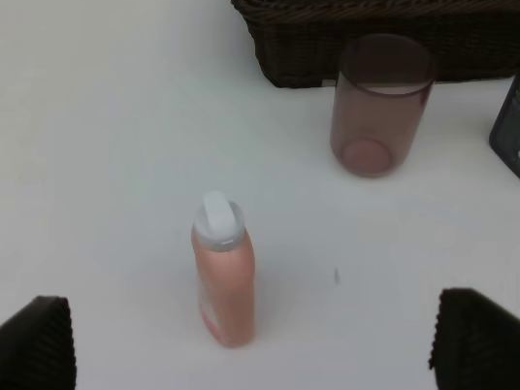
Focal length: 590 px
claw tip to the pink bottle distance (cm) ... 19.7
